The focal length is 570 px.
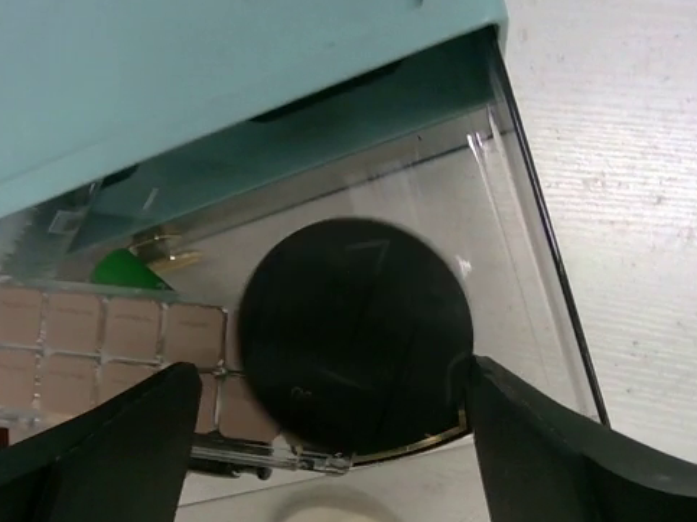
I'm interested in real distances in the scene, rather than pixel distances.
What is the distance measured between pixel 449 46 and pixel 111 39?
0.347ft

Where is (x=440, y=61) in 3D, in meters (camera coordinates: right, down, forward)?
(0.031, -0.066, 0.194)

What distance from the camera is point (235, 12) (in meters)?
0.134

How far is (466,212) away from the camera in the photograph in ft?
0.919

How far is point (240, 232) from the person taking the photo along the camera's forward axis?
30.8cm

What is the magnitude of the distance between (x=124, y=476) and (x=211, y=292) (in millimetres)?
218

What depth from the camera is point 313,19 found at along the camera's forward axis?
130 millimetres

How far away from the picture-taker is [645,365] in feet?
0.866

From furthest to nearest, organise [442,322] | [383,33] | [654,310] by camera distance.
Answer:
[654,310] → [442,322] → [383,33]

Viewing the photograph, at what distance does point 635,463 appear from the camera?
7.6 centimetres

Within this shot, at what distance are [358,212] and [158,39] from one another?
6.45 inches

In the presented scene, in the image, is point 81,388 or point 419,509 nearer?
point 81,388

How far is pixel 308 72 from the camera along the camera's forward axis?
0.131m

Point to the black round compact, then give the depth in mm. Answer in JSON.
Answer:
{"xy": [358, 332], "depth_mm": 158}

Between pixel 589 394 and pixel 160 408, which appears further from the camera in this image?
pixel 589 394

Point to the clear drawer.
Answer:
[450, 192]

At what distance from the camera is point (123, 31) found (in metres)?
0.142

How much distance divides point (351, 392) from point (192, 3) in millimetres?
107

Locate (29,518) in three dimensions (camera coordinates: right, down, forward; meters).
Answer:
(-0.041, 0.033, 0.071)
